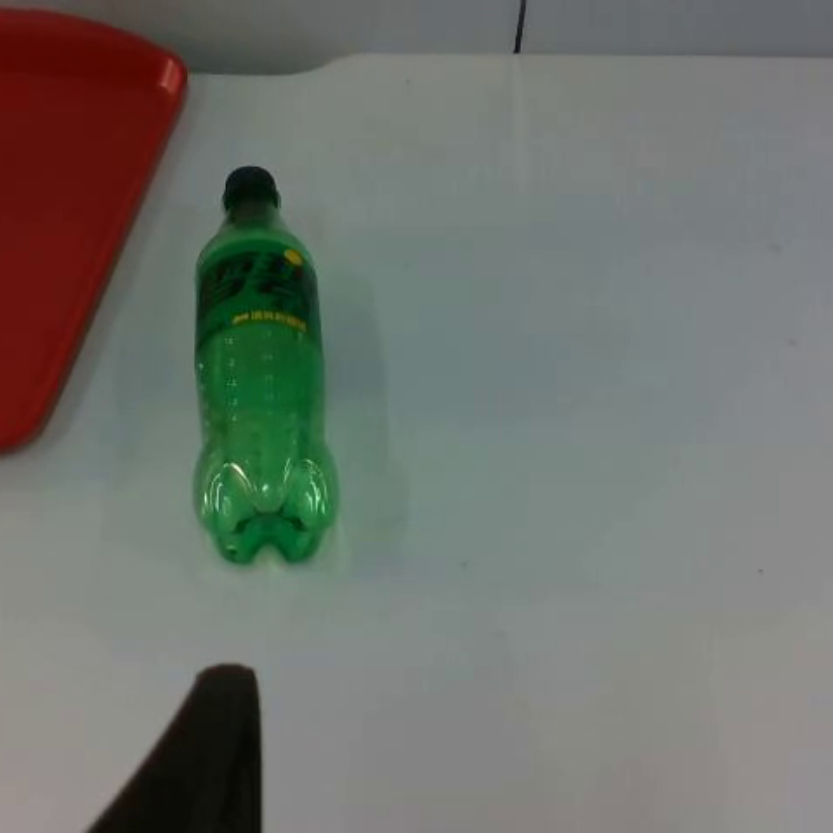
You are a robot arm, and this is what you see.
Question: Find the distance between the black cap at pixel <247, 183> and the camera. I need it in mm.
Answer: 573 mm

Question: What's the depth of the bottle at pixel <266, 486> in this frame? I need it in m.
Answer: 0.437 m

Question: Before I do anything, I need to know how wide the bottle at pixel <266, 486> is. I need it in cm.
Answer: 5.8 cm

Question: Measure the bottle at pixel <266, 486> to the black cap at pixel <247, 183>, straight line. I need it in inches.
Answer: 8.3 in

